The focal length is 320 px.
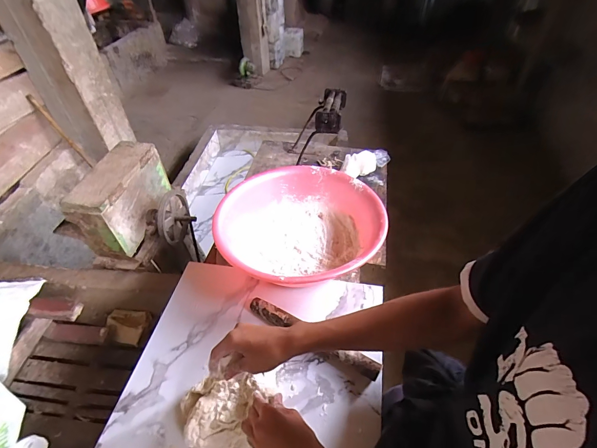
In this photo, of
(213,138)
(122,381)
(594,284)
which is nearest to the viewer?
(594,284)

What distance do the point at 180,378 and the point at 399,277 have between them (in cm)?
148.6

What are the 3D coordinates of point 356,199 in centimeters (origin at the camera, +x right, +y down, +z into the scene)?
(16.1, -6.7, 88.7)

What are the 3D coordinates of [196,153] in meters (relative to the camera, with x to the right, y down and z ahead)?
(-0.819, -0.564, 2.577)

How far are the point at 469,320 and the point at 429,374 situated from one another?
16.6cm

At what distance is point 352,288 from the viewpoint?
0.769m

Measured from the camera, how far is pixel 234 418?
556mm

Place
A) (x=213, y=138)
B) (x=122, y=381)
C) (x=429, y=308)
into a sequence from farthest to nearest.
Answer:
(x=213, y=138), (x=122, y=381), (x=429, y=308)

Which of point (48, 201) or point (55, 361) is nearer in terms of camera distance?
point (55, 361)

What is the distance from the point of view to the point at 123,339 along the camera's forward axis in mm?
1087

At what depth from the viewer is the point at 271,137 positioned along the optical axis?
8.346ft

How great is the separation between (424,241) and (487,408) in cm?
165.8

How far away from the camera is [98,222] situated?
37.58 inches

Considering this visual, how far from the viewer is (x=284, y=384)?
2.070 feet

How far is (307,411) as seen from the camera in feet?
1.960

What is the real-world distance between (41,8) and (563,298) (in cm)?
193.9

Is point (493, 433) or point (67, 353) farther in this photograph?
point (67, 353)

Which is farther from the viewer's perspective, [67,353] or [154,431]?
[67,353]

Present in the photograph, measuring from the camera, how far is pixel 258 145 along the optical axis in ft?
8.480

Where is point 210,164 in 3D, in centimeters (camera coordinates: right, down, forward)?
(-66.7, -45.2, 245.7)

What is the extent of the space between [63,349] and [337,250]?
983 mm

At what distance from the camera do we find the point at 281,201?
0.963m

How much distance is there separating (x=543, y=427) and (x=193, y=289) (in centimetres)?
70.1
